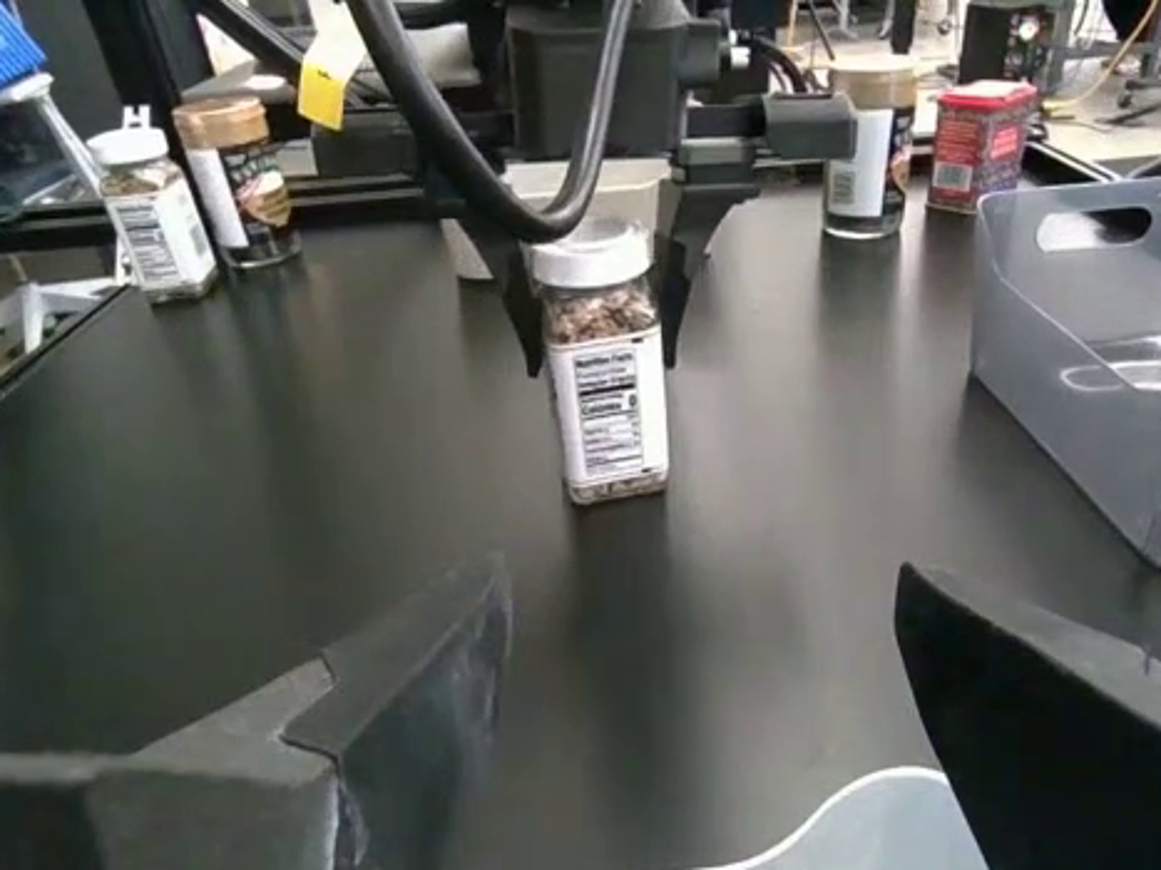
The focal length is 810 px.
Depth estimate for the jar near (590, 269), please. (Unit: inches) ~11.1 in.
Give me the width of the red-topped container near (988, 108), please. (Unit: inches) ~2.7 in.
Range to the red-topped container near (988, 108)? (Unit: inches) ~22.7 in.
